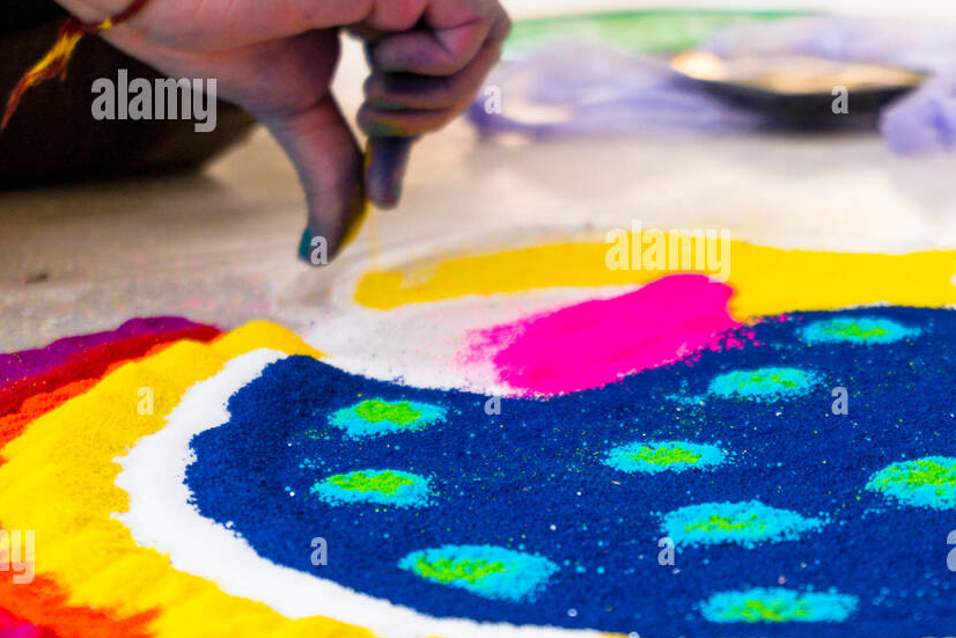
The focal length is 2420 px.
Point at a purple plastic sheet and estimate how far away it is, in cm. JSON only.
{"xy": [921, 119], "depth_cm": 106.4}
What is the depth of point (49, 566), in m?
0.666
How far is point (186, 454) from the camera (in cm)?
72.8
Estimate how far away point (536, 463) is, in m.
0.715
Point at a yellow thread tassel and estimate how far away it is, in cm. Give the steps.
Pixel: (46, 65)
Endpoints: (0, 127), (81, 23)
Size in the image = sqrt((81 - 0)**2 + (127 - 23)**2) = 132 px
Physical size ~ 4.4 cm
Distance = focal length * physical size / size in the image = 2420 * 4.4 / 132 = 80.7 cm
